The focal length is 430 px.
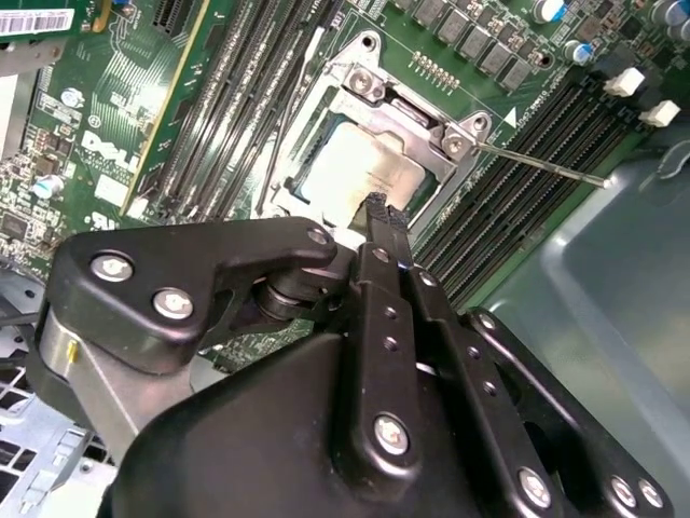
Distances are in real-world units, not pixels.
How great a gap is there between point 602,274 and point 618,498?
0.115m

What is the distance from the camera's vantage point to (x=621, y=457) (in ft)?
0.292

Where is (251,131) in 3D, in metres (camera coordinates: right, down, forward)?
(-0.038, -0.053, 0.179)

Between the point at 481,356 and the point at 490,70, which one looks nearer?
the point at 481,356

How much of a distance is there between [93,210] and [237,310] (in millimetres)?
144

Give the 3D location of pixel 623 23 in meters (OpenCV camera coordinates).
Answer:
(0.105, -0.087, 0.158)

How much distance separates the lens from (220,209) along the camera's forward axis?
0.198 meters

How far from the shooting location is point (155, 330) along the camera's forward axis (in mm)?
64

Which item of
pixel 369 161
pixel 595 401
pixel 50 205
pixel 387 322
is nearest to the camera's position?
pixel 387 322

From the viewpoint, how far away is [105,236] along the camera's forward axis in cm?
7.5

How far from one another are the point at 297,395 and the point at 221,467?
0.019m

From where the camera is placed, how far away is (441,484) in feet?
0.221

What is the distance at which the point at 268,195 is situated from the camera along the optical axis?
193mm

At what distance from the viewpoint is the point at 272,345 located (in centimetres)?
24.3

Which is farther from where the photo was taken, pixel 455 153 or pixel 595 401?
pixel 455 153

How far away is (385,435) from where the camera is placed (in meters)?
0.062

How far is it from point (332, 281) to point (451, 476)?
55 mm

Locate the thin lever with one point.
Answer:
(539, 164)
